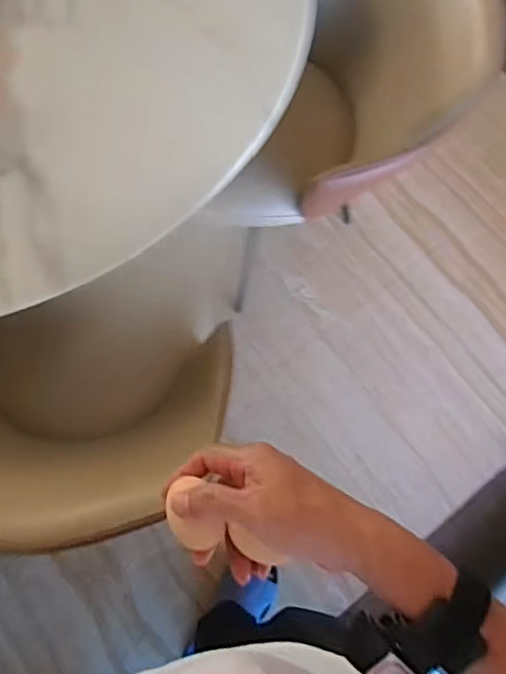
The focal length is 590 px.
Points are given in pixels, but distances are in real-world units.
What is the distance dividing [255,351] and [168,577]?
1.760 ft

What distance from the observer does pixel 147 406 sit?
986 mm

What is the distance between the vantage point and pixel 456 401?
154.4 cm

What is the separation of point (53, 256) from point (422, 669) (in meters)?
0.601

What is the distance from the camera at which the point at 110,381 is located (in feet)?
3.156

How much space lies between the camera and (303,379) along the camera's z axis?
1.507 metres

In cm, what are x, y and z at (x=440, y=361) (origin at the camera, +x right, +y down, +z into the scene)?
(46.9, 5.4, 157.1)

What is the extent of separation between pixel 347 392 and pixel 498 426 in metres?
0.360

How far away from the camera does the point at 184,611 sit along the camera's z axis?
4.464 feet

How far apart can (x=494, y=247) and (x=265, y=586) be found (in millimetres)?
1093

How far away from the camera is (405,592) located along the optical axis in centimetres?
40.7

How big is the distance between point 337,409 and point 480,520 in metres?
0.384

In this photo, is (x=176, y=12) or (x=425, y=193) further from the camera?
(x=425, y=193)

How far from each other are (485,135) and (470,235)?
0.933 feet

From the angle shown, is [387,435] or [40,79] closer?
[40,79]

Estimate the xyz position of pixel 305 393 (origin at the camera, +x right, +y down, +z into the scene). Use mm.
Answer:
(124, 132, 1503)

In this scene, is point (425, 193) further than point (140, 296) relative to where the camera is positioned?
Yes

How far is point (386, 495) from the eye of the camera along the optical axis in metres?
1.458

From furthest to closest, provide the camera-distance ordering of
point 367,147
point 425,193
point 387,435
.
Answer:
point 425,193, point 387,435, point 367,147

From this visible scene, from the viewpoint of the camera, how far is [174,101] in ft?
2.890

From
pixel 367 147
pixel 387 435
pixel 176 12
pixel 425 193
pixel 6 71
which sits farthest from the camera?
pixel 425 193

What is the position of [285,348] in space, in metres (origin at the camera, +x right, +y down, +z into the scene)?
(0.077, 0.023, 1.505)

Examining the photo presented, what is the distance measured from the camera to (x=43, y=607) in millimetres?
1321
